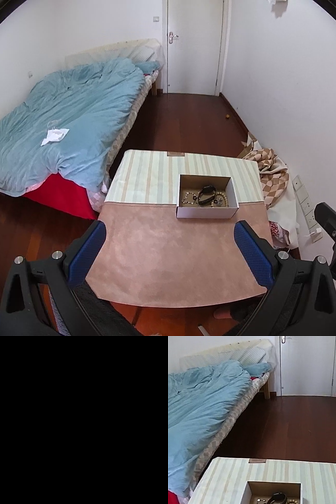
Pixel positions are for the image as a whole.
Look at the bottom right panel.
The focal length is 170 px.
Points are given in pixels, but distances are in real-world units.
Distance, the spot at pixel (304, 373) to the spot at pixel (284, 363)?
around 34 cm

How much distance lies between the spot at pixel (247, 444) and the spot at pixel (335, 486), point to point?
around 118 cm

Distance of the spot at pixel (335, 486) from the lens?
around 50 cm

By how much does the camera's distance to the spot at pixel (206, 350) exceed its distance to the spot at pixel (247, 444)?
around 89 cm

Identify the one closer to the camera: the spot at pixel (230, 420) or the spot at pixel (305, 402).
the spot at pixel (230, 420)

